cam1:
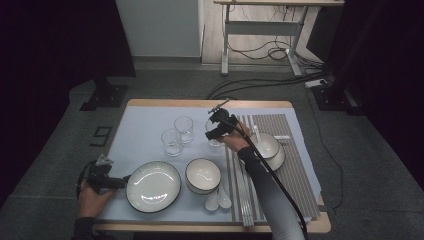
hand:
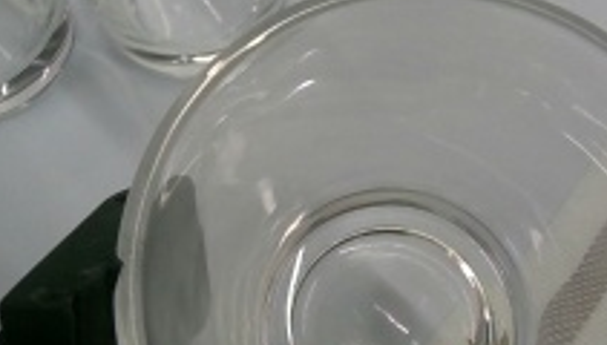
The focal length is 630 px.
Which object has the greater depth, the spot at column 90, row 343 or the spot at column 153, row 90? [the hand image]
the spot at column 153, row 90
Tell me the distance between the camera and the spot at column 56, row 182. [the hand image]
approximately 8.1in
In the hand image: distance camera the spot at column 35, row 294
approximately 2.8in
